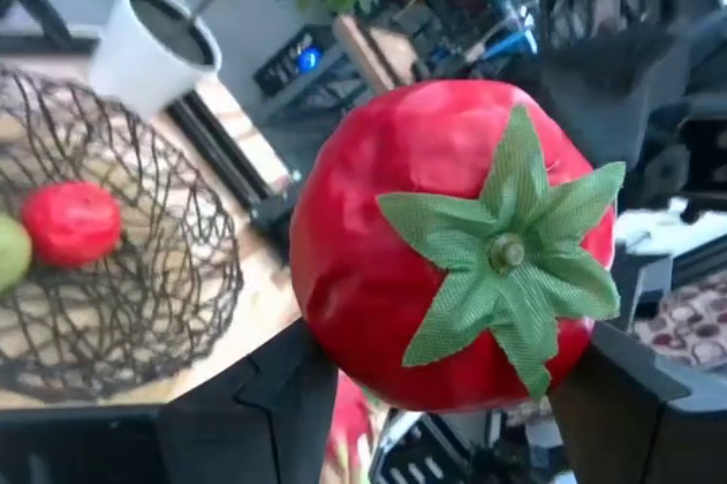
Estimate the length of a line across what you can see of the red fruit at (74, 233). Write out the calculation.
Physical size ≈ 8.0 cm
Endpoints: (64, 183), (82, 266)
Size in pixels = √((82 − 64)² + (266 − 183)²) = 85 px
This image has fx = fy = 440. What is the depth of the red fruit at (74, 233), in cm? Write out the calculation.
Depth = focal length × physical size ÷ size in pixels = 440 × 8.0 ÷ 85 = 41.4 cm
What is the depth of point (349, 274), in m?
0.077
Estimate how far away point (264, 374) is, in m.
0.069
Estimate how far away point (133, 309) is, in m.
0.483
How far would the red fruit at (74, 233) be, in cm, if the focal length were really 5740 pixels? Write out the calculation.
Depth = focal length × physical size ÷ size in pixels = 5740 × 8.0 ÷ 85 = 540.2 cm
